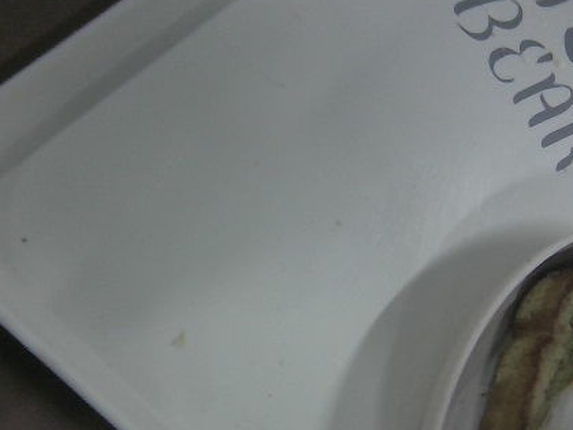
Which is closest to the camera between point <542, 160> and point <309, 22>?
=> point <309, 22>
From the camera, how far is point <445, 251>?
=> about 22.8 cm
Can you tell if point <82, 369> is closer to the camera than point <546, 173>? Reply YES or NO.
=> YES
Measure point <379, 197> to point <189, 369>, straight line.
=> about 8.6 cm
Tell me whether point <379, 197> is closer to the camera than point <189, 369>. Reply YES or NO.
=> NO
